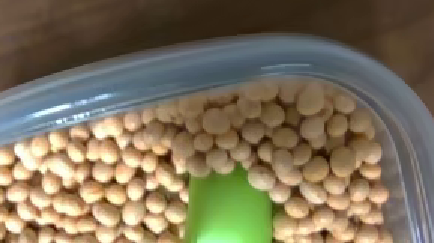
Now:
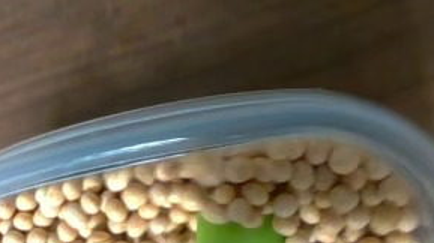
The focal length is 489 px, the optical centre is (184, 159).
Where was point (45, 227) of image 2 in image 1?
[26, 180]
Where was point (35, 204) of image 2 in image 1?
[14, 158]
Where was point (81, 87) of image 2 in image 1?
[43, 45]
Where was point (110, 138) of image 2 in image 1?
[97, 86]
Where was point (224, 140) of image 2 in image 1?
[210, 83]
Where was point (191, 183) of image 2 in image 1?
[175, 128]
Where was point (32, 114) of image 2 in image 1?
out of view
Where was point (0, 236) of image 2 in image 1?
out of view
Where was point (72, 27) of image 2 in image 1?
out of view
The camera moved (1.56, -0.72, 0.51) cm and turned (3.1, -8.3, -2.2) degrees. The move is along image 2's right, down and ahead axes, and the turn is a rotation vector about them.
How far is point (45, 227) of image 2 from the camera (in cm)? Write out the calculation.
Same point in image 1: (26, 180)
Lens distortion: small
Corrected for the turn = (26, 180) rotated by (-3.1, 8.3, 2.2) degrees = (100, 201)
Parallax in x = 100 - 45 = 55 px
Pixels from centre = 100 - 184 = -84 px
Depth = (focal length · move right - pixels from centre · move ahead) / parallax = (489 · 1.56 - (-84) · 0.51) / 55 = (762.84 - (-42.84)) / 55 = 805.68 / 55 = 14.6 cm
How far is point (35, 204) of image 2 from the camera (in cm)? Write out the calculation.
Same point in image 1: (14, 158)
Lens distortion: small
Corrected for the turn = (14, 158) rotated by (-3.1, 8.3, 2.2) degrees = (90, 179)
Parallax in x = 90 - 35 = 55 px
Pixels from centre = 90 - 184 = -94 px
Depth = (focal length · move right - pixels from centre · move ahead) / parallax = (489 · 1.56 - (-94) · 0.51) / 55 = (762.84 - (-47.94)) / 55 = 810.78 / 55 = 14.7 cm
